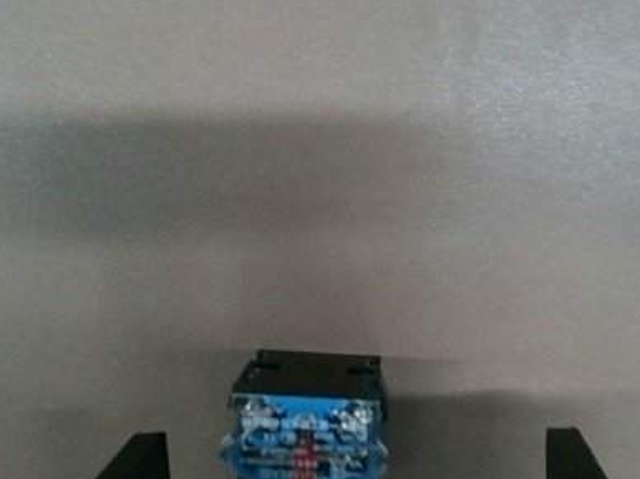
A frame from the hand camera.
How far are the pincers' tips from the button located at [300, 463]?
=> It measures 2.7 centimetres.
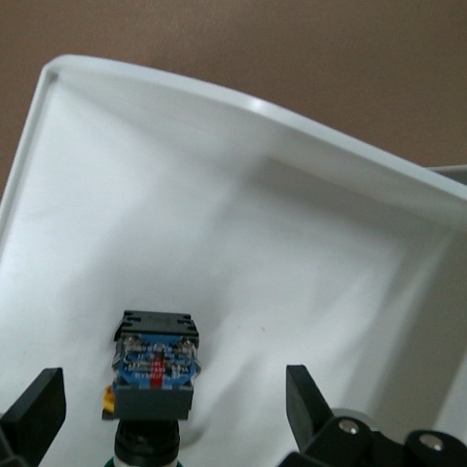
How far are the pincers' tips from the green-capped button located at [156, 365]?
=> It measures 0.9 centimetres.
